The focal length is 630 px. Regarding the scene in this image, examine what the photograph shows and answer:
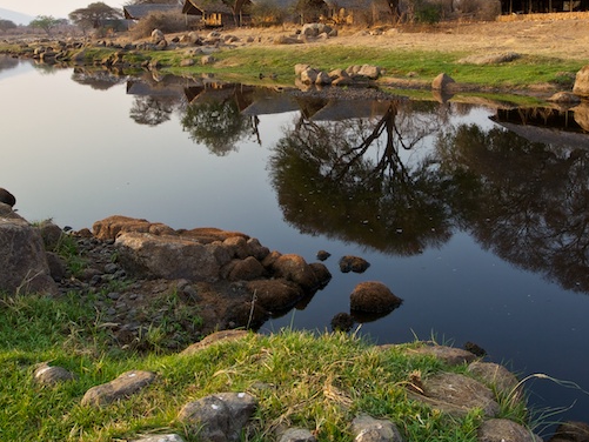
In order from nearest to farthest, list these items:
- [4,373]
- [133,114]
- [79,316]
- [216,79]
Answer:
[4,373], [79,316], [133,114], [216,79]

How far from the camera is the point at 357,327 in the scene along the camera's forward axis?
6263 millimetres

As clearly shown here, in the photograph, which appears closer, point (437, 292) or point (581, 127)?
point (437, 292)

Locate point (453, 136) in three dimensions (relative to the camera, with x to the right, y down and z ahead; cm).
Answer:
(446, -238, 1727)

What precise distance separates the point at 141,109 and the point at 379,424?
79.7ft

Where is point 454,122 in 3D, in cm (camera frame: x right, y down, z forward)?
(502, -310, 1925)

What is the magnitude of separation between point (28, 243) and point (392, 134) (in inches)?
507

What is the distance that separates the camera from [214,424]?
11.3 feet

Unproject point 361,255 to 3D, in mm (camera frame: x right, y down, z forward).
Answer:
(1010, 475, 9414)

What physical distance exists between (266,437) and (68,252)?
18.7 ft

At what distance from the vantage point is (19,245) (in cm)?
694

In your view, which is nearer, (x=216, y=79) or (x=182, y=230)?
(x=182, y=230)

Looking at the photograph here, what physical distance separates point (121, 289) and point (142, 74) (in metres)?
35.6

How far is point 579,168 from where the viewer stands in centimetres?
1316

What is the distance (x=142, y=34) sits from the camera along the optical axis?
62068 millimetres

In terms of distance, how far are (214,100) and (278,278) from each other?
20.7 meters

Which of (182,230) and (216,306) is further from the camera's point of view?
(182,230)

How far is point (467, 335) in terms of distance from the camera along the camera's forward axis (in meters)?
6.99

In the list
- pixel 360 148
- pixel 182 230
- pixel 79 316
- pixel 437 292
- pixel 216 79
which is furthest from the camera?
pixel 216 79

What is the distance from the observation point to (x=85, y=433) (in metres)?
3.70

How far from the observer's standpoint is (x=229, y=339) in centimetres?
541

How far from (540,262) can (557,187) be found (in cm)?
378

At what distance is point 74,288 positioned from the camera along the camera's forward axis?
7.53m
